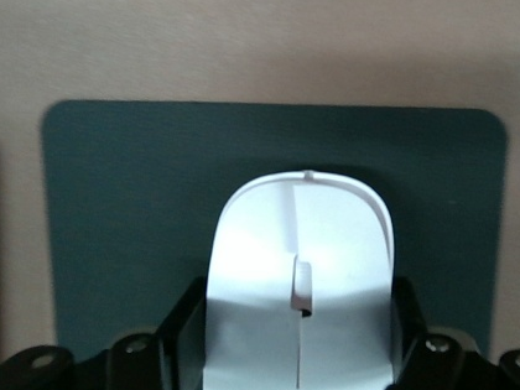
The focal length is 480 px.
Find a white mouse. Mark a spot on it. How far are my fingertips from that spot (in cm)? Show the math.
Where the fingertips would meet: at (300, 317), depth ≈ 16.4 cm
White mouse: at (300, 268), depth ≈ 13.7 cm
Forward = object depth - fingertip depth = 13.7 - 16.4 = -2.7 cm
Right of the fingertips ≈ 0.2 cm
Down from the fingertips ≈ -2.5 cm
Straight-line distance = √(forward² + right² + down²) = √((-2.7)² + 0.2² + (-2.5)²) = 3.7 cm
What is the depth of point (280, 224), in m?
0.14
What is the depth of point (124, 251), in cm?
17.3
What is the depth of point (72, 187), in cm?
17.0
